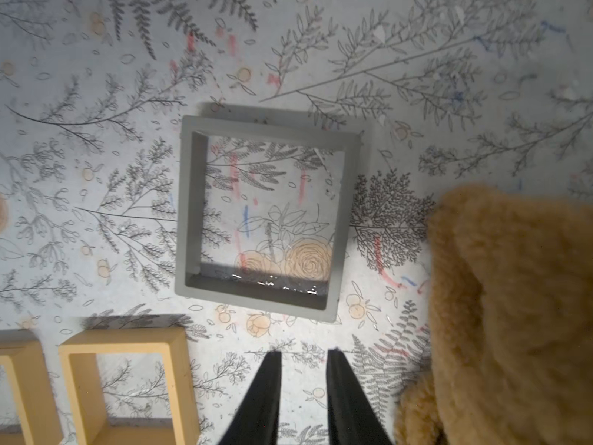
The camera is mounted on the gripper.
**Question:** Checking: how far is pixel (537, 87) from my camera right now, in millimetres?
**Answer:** Its depth is about 143 mm.

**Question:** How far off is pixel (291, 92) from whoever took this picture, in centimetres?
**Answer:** Its depth is about 16.2 cm.

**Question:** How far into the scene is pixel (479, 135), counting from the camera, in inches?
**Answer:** That's 5.9 in.

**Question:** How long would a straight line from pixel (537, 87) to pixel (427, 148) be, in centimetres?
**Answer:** They're about 6.8 cm apart.

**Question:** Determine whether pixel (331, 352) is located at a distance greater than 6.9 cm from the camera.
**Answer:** yes

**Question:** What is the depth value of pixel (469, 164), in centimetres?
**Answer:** About 15.3 cm.

